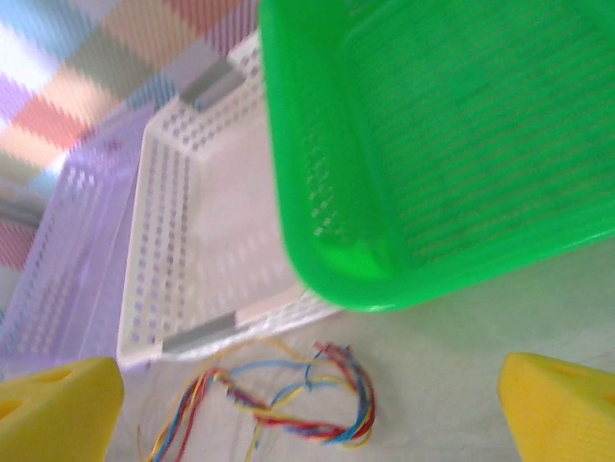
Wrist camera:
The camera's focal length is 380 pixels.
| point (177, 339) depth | 28.5 cm |
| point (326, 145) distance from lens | 29.9 cm |
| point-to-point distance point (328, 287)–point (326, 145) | 13.6 cm |
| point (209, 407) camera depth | 35.2 cm |
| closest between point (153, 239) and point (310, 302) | Point (310, 302) |
